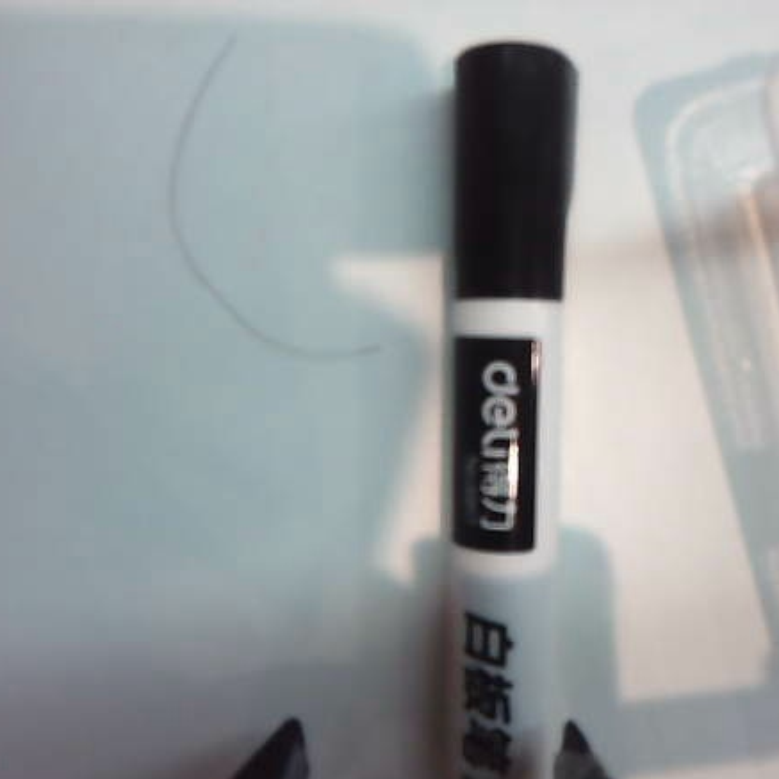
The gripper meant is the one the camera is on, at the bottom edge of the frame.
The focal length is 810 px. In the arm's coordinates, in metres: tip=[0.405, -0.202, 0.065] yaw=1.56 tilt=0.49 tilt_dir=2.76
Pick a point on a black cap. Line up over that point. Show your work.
Black cap: pixel (516, 98)
Going straight down, the gripper lands at: (414, 683)
Gap right in the image ≈ 0.009 m
Gap up in the image ≈ 0.078 m
Image right, in the arm's axes = (cos(yaw), sin(yaw)) = (cos(1.56), sin(1.56)) = (0.011, 1.000)
Image up, in the arm's axes = (-sin(yaw), cos(yaw)) = (-1.000, 0.011)
Move = gap right · image right + gap up · image up = 0.009 · (0.011, 1.000) + 0.078 · (-1.000, 0.011) = (-0.078, 0.010) m
Target = tip + move = (0.405, -0.202) + (-0.078, 0.010) = (0.327, -0.192) m
Length of the move = √((-0.078)² + 0.010²) = 0.079 m
Lined up already (within 0.02 m)? 0.079 ≥ 0.02, so no
